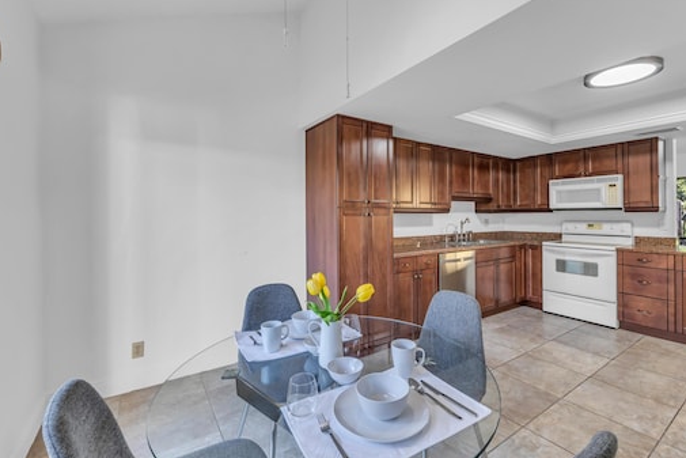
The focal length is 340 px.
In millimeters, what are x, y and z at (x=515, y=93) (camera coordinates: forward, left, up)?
(2269, -1204, 946)

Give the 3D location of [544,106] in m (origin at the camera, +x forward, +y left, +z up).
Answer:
(3.40, -2.11, 1.28)

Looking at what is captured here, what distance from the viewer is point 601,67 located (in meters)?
1.85

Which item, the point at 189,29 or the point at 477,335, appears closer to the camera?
the point at 477,335

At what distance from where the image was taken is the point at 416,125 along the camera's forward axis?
3141mm

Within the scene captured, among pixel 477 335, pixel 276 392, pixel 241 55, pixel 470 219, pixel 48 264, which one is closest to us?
pixel 276 392

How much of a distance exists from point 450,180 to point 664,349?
267 centimetres

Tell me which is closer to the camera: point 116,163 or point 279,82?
point 116,163

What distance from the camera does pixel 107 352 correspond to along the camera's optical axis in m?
2.54

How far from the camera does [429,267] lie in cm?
358

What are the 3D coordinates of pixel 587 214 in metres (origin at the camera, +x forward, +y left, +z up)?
(4.35, -3.25, 0.21)

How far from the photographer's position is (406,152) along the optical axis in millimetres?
3742

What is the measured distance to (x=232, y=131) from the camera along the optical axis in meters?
2.86

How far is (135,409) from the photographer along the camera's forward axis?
240cm

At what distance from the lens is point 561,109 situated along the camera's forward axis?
348 centimetres

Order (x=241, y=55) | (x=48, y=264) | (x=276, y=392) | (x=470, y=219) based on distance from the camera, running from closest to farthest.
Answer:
(x=276, y=392)
(x=48, y=264)
(x=241, y=55)
(x=470, y=219)

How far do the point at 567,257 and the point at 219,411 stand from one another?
4211 millimetres

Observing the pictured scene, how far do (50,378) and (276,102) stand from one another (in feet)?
8.54

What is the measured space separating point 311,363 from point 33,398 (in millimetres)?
1908

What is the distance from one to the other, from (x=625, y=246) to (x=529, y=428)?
289 centimetres

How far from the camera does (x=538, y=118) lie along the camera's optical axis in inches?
145

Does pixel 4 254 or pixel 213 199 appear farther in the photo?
pixel 213 199

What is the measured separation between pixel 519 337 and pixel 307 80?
3305 millimetres
